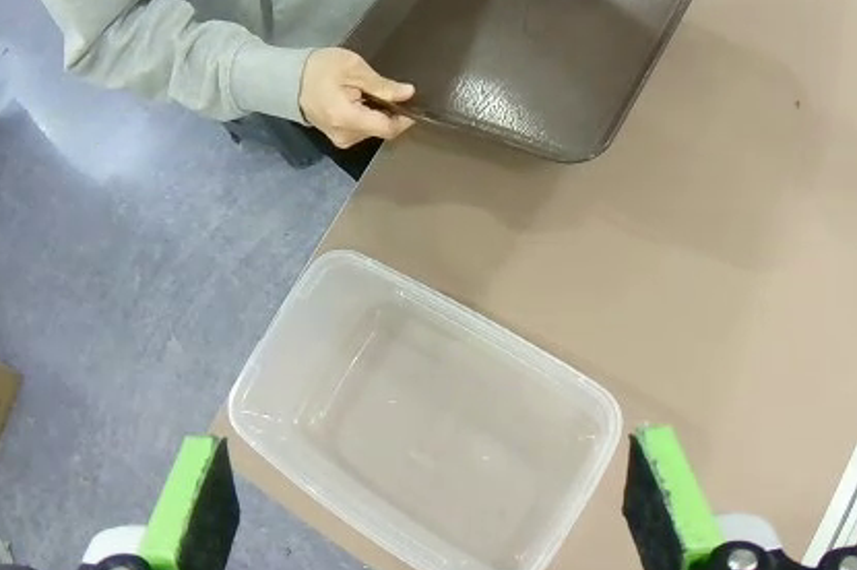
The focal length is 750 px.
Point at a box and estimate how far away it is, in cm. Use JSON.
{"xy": [424, 424], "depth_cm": 72.5}
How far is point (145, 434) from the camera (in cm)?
178.2
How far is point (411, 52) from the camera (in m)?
0.733
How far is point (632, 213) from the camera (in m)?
0.748
